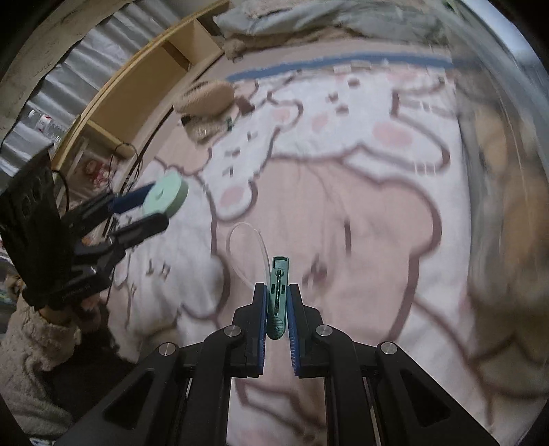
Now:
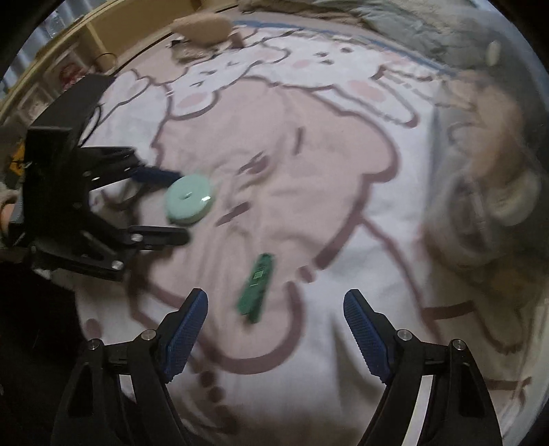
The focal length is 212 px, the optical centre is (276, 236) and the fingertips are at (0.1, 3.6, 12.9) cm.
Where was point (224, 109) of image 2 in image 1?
[268, 209]
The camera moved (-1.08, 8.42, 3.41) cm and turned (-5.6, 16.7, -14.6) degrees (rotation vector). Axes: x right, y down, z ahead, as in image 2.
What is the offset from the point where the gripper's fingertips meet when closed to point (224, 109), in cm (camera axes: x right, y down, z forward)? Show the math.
In image 1: (268, 209)
Lens distortion: too large to triangulate
Estimated depth ≈ 23.3 cm
Right of the camera ≈ -6.7 cm
Down from the camera ≈ -16.4 cm
Offset = (right, down, depth) − fingertips = (-6.7, -16.4, 23.3) − (0.1, 3.6, 12.9) = (-6.8, -20.0, 10.4) cm
Would the fingertips close on that exact spot? no
